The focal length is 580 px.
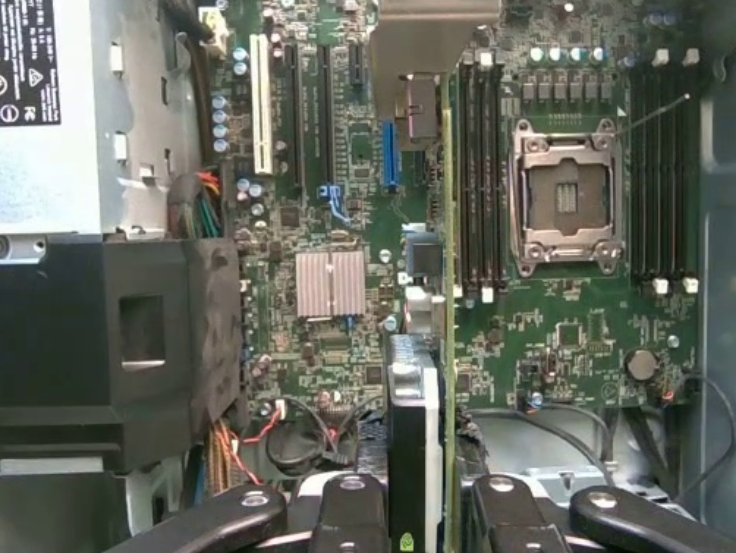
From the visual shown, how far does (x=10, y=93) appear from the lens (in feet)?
0.755

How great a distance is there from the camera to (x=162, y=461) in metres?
0.286

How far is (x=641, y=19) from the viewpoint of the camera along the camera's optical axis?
0.368 metres

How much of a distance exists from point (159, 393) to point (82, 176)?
98mm

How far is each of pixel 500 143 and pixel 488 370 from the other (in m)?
0.151

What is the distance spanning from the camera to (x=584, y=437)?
1.322 ft

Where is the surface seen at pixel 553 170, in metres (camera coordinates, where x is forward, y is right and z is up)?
(0.374, 0.122, 0.069)

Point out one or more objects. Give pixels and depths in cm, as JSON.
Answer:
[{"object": "gpu", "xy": [414, 418], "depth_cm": 11.8}, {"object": "motherboard", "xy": [566, 330], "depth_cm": 38.6}]

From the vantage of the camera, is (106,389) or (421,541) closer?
(421,541)

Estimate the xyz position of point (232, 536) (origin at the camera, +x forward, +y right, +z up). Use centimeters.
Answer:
(9.1, -2.1, -4.0)

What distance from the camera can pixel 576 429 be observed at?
1.313 feet

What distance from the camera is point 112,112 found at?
249mm

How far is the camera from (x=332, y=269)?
377mm

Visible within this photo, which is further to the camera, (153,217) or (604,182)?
(604,182)

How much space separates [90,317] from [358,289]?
6.98 inches

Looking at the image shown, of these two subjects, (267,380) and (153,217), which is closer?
(153,217)

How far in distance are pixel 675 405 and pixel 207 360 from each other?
0.318 meters

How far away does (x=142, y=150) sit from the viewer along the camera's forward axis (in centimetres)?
28.3
